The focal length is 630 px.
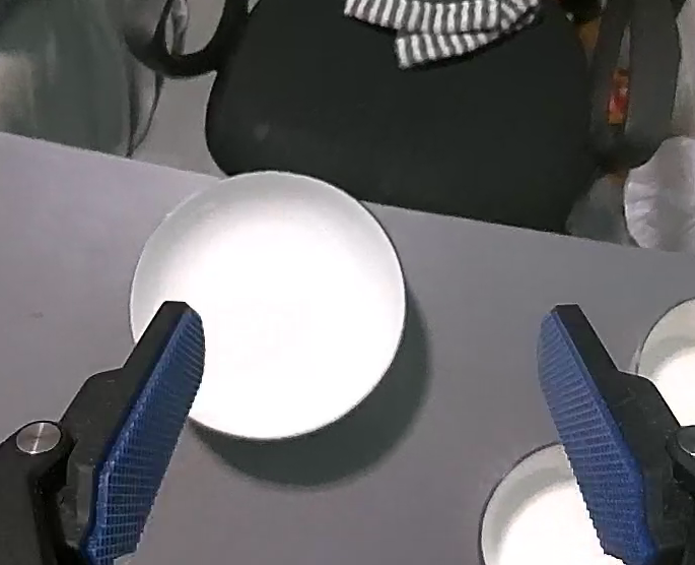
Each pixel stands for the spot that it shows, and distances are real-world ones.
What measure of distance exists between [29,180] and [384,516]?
0.374 metres

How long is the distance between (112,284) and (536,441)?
31.5cm

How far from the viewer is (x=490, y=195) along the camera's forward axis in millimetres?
683

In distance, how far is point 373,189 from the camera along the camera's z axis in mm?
695

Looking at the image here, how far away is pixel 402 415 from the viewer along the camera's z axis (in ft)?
1.324

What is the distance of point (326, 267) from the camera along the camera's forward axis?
0.411 m

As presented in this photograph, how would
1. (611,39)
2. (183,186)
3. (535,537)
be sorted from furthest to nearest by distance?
(611,39) > (183,186) > (535,537)

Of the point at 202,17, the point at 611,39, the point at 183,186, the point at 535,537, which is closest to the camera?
the point at 535,537

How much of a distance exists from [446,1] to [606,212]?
39.3 centimetres

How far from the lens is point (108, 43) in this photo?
1.066 meters

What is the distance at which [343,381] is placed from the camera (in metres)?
0.379

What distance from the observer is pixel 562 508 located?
0.370 meters

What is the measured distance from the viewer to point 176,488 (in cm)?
39.5

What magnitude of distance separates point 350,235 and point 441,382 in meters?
0.114

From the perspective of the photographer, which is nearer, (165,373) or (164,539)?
(165,373)

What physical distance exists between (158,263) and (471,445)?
23.4 cm

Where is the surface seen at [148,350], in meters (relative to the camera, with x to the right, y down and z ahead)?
(-0.033, 0.012, 0.100)

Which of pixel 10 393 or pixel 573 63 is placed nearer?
pixel 10 393

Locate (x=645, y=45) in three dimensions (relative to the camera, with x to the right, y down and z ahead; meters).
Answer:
(0.304, -0.229, 0.547)

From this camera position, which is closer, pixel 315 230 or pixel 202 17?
pixel 315 230

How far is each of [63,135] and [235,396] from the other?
828mm

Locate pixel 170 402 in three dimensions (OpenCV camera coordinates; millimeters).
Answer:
(-30, 21, 102)

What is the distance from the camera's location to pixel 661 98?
1.734ft
